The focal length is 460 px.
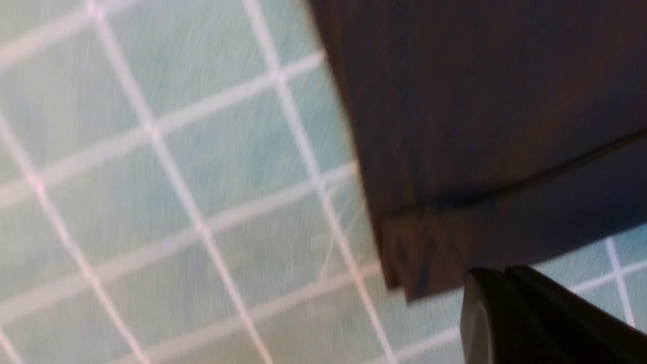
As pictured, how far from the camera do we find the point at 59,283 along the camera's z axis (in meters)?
0.176

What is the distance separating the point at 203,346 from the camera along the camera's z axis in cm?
18.6

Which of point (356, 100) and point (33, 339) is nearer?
point (356, 100)

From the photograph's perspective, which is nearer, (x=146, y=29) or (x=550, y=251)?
(x=146, y=29)

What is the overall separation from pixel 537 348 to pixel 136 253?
0.142 m

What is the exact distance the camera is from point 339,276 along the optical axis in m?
0.178

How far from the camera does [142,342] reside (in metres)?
0.185

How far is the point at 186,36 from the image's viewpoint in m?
0.152

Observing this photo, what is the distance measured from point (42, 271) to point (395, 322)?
13.8cm

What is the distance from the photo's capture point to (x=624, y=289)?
181 millimetres

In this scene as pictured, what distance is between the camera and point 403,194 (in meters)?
0.167

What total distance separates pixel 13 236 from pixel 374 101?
0.142 meters

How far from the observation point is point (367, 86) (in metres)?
0.155

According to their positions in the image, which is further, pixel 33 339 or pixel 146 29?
pixel 33 339

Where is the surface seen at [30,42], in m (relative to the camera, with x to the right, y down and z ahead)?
(-0.098, -0.048, 0.151)

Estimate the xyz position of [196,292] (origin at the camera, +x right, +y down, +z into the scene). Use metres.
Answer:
(-0.050, 0.041, 0.179)

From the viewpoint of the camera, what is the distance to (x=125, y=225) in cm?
17.0

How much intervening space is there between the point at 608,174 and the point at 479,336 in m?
0.100

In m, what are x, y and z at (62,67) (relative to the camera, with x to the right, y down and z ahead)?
(-0.088, -0.040, 0.154)

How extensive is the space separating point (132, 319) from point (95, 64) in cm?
9.8
